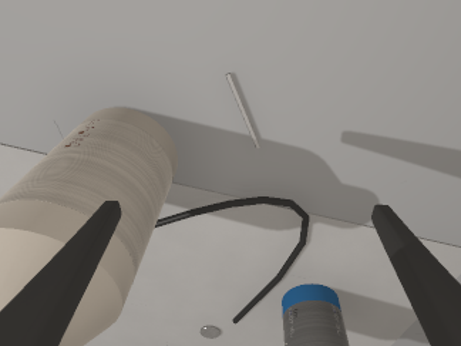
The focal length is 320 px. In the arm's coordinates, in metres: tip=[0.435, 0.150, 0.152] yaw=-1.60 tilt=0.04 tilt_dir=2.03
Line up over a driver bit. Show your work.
Driver bit: at (242, 108)
Where the gripper would land: (252, 100)
Offset right in the picture ≈ -0.005 m
Offset up in the picture ≈ -0.004 m
Picture right, in the arm's axes = (cos(yaw), sin(yaw)) = (cos(-1.60), sin(-1.60)) = (-0.029, -1.000)
Picture up, in the arm's axes = (-sin(yaw), cos(yaw)) = (1.000, -0.029)
Move = offset right × picture right + offset up × picture up = -0.005 × (-0.029, -1.000) + (-0.004) × (1.000, -0.029) = (-0.004, 0.005) m
Target = tip + move = (0.435, 0.150) + (-0.004, 0.005) = (0.431, 0.155) m
Length of the move = √((-0.004)² + 0.005²) = 0.006 m
Lined up to begin with (within 0.02 m)? 0.006 < 0.02, so yes
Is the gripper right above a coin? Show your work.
Coin: at (209, 332)
Where the gripper would land: (252, 100)
Offset right in the picture ≈ -0.033 m
Offset up in the picture ≈ -0.224 m
Picture right, in the arm's axes = (cos(yaw), sin(yaw)) = (cos(-1.60), sin(-1.60)) = (-0.029, -1.000)
Picture up, in the arm's axes = (-sin(yaw), cos(yaw)) = (1.000, -0.029)
Move = offset right × picture right + offset up × picture up = -0.033 × (-0.029, -1.000) + (-0.224) × (1.000, -0.029) = (-0.223, 0.039) m
Target = tip + move = (0.435, 0.150) + (-0.223, 0.039) = (0.212, 0.189) m
Length of the move = √((-0.223)² + 0.039²) = 0.226 m
Lined up (within 0.02 m)? 0.226 ≥ 0.02, so no
